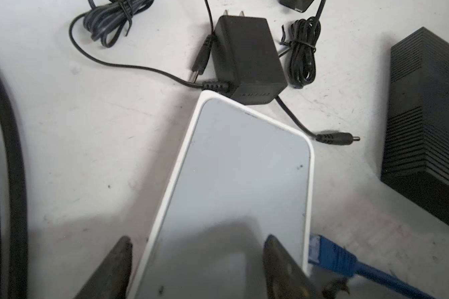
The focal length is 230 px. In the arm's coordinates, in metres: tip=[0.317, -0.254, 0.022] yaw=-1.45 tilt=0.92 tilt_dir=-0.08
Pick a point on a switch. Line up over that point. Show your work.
Switch: pixel (238, 172)
Where the gripper would land: (194, 248)
Offset right in the image ≈ 0.021 m
Offset up in the image ≈ 0.030 m
Image right, in the arm's axes = (cos(yaw), sin(yaw)) = (cos(-1.45), sin(-1.45)) = (0.121, -0.993)
Image up, in the arm's axes = (-sin(yaw), cos(yaw)) = (0.993, 0.121)
Move = offset right × image right + offset up × image up = 0.021 × (0.121, -0.993) + 0.030 × (0.993, 0.121) = (0.032, -0.017) m
New position = tip + move = (0.317, -0.254) + (0.032, -0.017) = (0.349, -0.271) m
Distance to move = √(0.032² + (-0.017)²) = 0.036 m
Lined up before the move (within 0.02 m)? 0.036 ≥ 0.02, so no
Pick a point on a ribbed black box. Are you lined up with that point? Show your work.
Ribbed black box: pixel (440, 129)
Where the gripper would land: (194, 248)
Offset right in the image ≈ 0.168 m
Offset up in the image ≈ 0.061 m
Image right, in the arm's axes = (cos(yaw), sin(yaw)) = (cos(-1.45), sin(-1.45)) = (0.121, -0.993)
Image up, in the arm's axes = (-sin(yaw), cos(yaw)) = (0.993, 0.121)
Move = offset right × image right + offset up × image up = 0.168 × (0.121, -0.993) + 0.061 × (0.993, 0.121) = (0.081, -0.159) m
New position = tip + move = (0.317, -0.254) + (0.081, -0.159) = (0.398, -0.413) m
Distance to move = √(0.081² + (-0.159)²) = 0.178 m
Lined up (within 0.02 m)? 0.178 ≥ 0.02, so no
